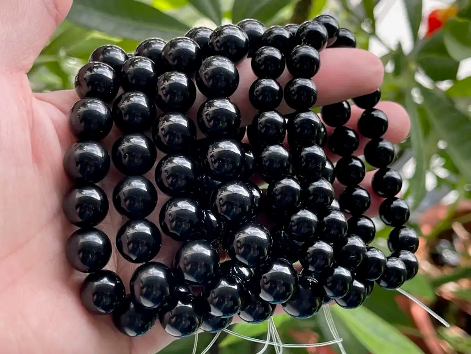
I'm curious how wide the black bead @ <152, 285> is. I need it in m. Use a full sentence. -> The estimated width of the black bead @ <152, 285> is 0.012 metres.
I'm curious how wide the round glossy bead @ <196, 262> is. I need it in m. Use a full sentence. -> The estimated width of the round glossy bead @ <196, 262> is 0.012 metres.
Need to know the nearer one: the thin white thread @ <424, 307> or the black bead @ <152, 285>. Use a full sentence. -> Comparing the thin white thread @ <424, 307> with the black bead @ <152, 285>, the nearer to the camera is the black bead.
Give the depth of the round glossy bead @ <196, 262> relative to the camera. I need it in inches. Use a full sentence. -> The z-distance from the camera to the round glossy bead @ <196, 262> is 6.7 inches.
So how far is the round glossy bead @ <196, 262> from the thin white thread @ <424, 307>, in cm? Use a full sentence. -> The vector from the round glossy bead @ <196, 262> to the thin white thread @ <424, 307> has a length of 7.4 centimetres.
